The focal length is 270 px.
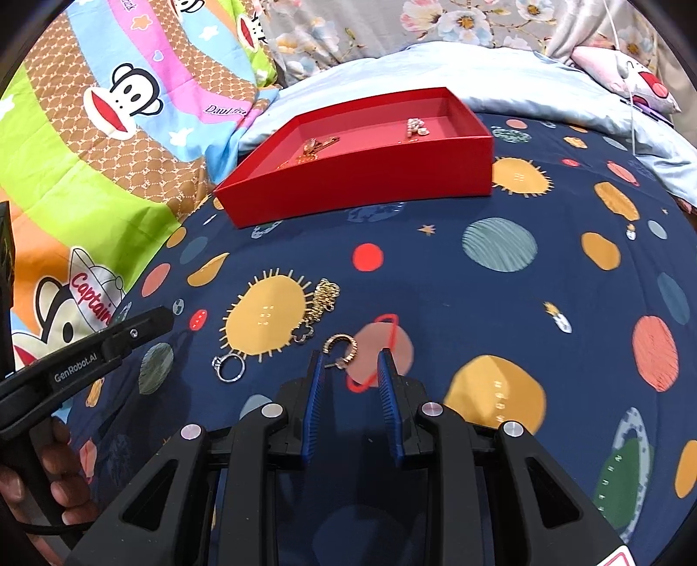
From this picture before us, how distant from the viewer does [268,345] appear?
0.157 metres

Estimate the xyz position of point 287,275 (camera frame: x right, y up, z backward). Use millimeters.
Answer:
(-45, 13, -190)

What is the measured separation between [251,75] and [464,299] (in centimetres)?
84.5

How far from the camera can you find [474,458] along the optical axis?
0.209ft

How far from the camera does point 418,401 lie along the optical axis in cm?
8.5

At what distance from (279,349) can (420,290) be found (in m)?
0.088

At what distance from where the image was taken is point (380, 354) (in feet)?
0.386

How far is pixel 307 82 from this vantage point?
730mm

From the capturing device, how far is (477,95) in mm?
284

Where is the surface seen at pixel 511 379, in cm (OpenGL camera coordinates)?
(7.5, -4.0, -10.4)

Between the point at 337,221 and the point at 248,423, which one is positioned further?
the point at 337,221

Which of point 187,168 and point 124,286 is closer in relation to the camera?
point 124,286

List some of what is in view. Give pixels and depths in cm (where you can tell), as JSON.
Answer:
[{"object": "red tray", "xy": [362, 174], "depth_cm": 18.8}, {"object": "pale blue quilt", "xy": [501, 79]}, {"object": "silver ring", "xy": [229, 366]}, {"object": "cartoon monkey blanket", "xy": [109, 109]}, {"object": "clover charm", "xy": [302, 333], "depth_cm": 15.5}]

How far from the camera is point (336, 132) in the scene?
1.216 ft

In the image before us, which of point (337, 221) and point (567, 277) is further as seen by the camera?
point (337, 221)

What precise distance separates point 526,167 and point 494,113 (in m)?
0.187

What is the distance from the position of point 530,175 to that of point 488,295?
0.148 metres

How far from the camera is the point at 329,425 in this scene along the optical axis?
0.386ft
